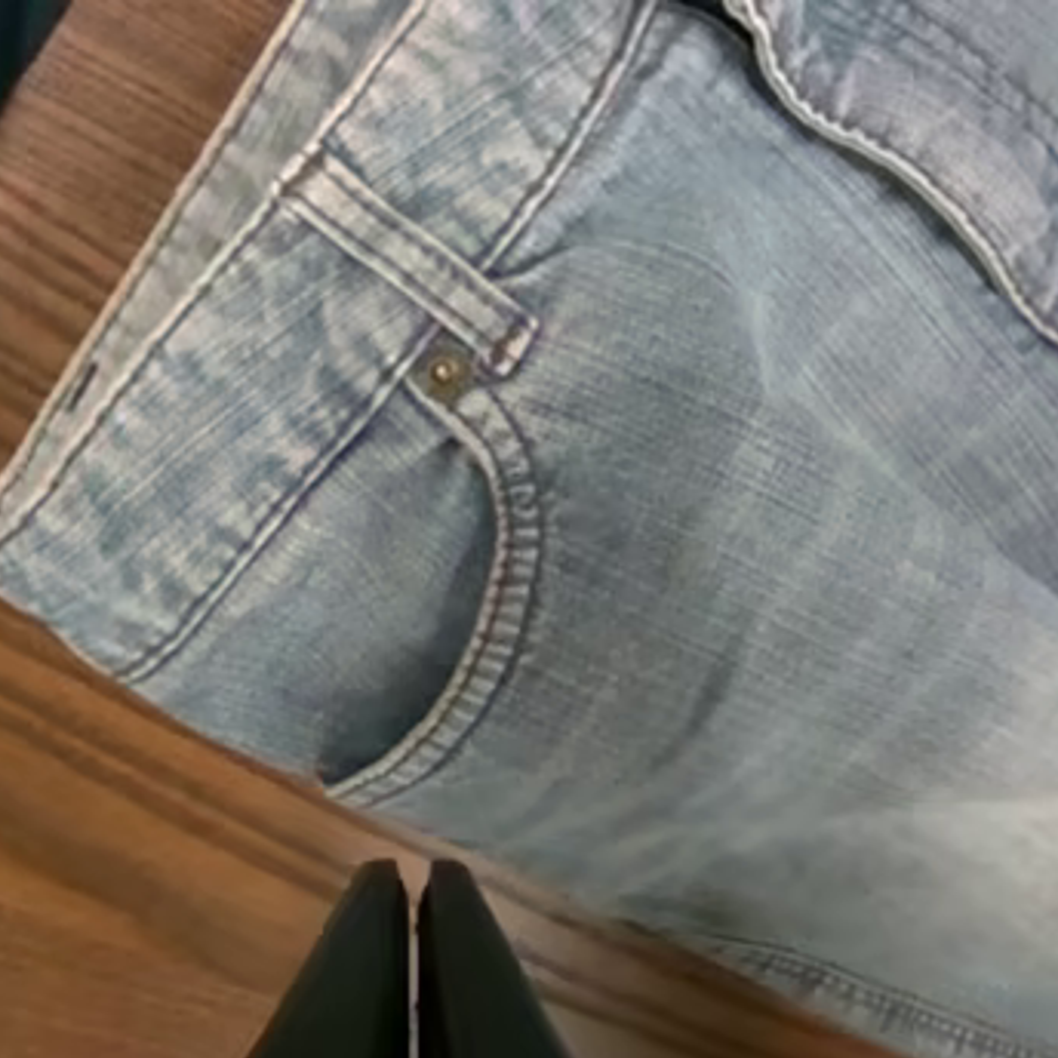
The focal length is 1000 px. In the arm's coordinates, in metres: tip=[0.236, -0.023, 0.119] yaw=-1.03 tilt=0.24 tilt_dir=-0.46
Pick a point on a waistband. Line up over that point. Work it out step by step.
Waistband: at (404, 127)
Where the gripper would land: (315, 572)
Gap right in the picture: about 0.018 m
Gap up in the picture: about 0.077 m
Picture right, in the arm's axes = (cos(yaw), sin(yaw)) = (cos(-1.03), sin(-1.03)) = (0.515, -0.857)
Picture up, in the arm's axes = (-sin(yaw), cos(yaw)) = (0.857, 0.515)
Move = gap right * picture right + gap up * picture up = 0.018 * (0.515, -0.857) + 0.077 * (0.857, 0.515) = (0.075, 0.024) m
Target = tip + move = (0.236, -0.023) + (0.075, 0.024) = (0.311, 0.001) m
Length of the move = sqrt(0.075^2 + 0.024^2) = 0.079 m
Lined up to begin with (within 0.02 m)? 0.079 >= 0.02, so no
